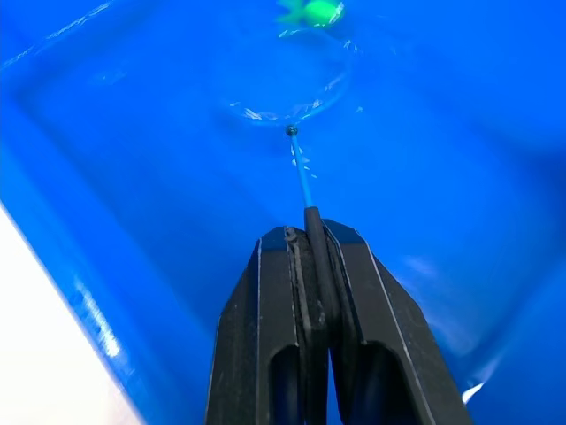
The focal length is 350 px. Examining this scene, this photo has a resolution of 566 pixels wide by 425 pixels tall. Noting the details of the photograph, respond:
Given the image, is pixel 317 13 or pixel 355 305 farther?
pixel 317 13

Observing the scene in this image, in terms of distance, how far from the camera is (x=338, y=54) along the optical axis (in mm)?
183

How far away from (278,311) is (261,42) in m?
0.17

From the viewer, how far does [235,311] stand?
0.206 feet

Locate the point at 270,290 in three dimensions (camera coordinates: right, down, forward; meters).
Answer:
(-0.002, 0.015, 0.064)

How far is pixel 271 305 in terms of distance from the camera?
61 mm

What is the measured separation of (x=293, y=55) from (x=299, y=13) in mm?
27

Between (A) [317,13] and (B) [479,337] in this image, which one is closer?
(B) [479,337]

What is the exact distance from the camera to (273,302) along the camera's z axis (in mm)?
61

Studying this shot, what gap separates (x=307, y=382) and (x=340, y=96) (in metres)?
0.15

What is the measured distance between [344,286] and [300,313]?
1.1 cm

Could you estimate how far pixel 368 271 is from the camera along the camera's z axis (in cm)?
6.7

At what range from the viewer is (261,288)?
6.5cm

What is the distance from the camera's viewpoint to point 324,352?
0.202 ft

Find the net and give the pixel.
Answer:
(288, 89)

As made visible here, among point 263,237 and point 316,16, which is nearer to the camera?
point 263,237

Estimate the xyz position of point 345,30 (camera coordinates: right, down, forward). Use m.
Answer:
(0.034, -0.097, 0.185)

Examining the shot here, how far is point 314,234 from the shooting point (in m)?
0.08
